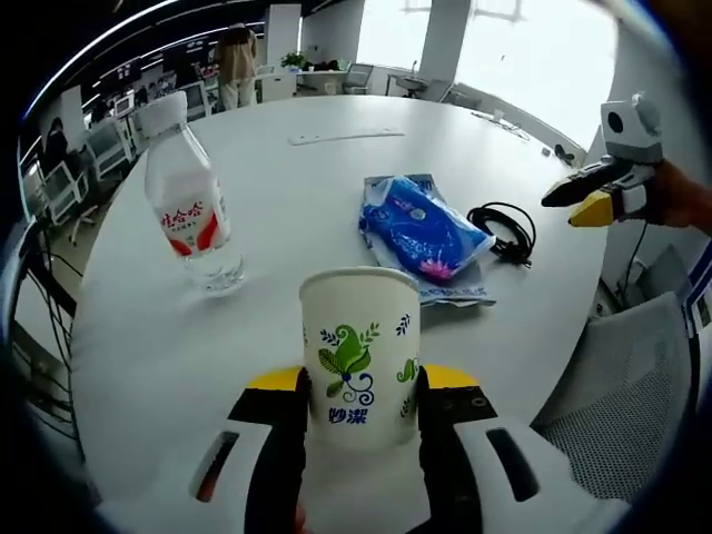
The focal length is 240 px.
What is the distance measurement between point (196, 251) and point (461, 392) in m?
0.19

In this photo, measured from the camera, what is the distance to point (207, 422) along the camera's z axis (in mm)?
119

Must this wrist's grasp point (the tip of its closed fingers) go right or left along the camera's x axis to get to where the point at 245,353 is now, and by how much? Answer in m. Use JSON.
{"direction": "left", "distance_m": 0.092}

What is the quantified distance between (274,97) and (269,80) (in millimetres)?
252

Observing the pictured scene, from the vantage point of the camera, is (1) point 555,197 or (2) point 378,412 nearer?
(2) point 378,412

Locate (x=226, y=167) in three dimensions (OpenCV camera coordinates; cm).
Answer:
(-25.1, -18.0, 35.2)

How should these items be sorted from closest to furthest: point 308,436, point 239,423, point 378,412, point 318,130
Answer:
point 239,423 < point 378,412 < point 308,436 < point 318,130

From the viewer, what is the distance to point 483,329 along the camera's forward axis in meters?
0.20

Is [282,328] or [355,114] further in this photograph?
[355,114]

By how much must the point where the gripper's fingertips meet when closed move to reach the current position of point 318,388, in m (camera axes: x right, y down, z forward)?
(-0.017, 0.003, -0.033)

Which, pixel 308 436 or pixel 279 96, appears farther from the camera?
pixel 279 96

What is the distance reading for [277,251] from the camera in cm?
23.5

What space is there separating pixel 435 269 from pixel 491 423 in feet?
0.56

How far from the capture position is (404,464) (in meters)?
0.12

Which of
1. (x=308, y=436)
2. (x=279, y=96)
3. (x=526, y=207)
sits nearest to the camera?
(x=308, y=436)

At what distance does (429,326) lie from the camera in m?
0.20

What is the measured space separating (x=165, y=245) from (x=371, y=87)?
3.33 m

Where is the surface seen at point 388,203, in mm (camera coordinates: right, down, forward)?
(30, -74, 269)

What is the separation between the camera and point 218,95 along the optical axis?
5.588 ft

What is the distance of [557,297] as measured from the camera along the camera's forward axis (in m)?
0.24

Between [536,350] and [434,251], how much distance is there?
0.16m

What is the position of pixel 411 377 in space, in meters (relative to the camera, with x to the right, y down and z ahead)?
(0.021, 0.049, 0.094)

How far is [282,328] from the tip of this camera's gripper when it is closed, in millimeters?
87

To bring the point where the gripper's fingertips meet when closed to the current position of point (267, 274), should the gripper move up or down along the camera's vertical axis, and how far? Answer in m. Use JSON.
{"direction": "up", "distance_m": 0.042}

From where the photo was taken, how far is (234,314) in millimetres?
183

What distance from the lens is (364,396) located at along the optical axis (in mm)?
84

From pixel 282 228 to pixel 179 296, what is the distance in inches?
5.49
